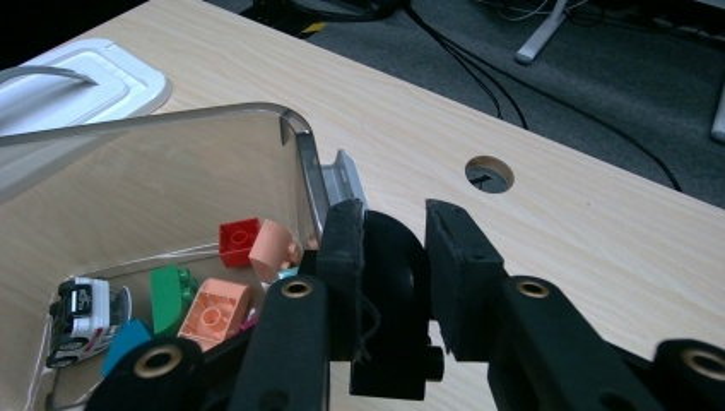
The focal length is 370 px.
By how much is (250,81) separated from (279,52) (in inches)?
2.64

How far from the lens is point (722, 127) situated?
1.35m

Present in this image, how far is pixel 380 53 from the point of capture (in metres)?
1.57

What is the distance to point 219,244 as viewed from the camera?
291 millimetres

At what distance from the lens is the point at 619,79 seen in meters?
1.53

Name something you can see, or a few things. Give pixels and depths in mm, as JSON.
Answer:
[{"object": "small toy car", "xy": [79, 317], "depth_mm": 229}]

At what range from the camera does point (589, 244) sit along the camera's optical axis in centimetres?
33.5

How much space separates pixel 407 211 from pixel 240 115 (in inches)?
7.00

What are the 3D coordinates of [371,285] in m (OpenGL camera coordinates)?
(0.003, -0.020, -0.093)

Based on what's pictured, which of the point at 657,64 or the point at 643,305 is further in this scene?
the point at 657,64

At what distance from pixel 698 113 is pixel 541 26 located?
2.355ft

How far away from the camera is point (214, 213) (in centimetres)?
29.8

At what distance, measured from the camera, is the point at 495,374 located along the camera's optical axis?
0.07m

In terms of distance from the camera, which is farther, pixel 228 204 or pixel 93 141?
pixel 228 204

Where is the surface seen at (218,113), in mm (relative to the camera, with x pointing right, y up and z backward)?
(-90, 57, -232)

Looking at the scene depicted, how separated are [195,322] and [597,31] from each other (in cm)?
212.4

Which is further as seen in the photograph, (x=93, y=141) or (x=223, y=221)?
(x=223, y=221)

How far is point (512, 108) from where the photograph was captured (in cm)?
140.1
